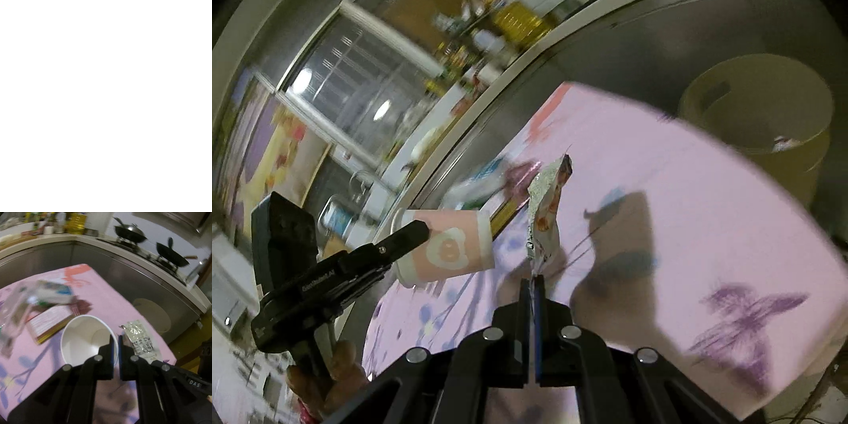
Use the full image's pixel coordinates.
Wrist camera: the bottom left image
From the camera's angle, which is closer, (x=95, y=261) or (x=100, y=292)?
(x=100, y=292)

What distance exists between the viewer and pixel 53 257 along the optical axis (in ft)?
1.855

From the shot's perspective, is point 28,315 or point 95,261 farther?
point 95,261

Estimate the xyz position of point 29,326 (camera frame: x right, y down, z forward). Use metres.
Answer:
(-0.189, 0.023, 0.196)

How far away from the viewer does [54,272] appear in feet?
1.177

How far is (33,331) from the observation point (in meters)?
0.170

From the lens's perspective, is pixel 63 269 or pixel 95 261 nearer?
pixel 63 269

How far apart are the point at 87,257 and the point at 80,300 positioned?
22.43 inches

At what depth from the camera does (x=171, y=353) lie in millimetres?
275

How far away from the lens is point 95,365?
70 mm

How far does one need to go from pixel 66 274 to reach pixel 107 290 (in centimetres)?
18.4

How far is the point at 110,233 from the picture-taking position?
873 millimetres

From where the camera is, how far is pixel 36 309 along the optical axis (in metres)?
0.230

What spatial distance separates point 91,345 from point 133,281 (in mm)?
561

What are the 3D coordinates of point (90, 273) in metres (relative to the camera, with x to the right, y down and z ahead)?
(-0.070, -0.192, 0.407)

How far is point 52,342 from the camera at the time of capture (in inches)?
7.76

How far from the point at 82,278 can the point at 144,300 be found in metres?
0.319
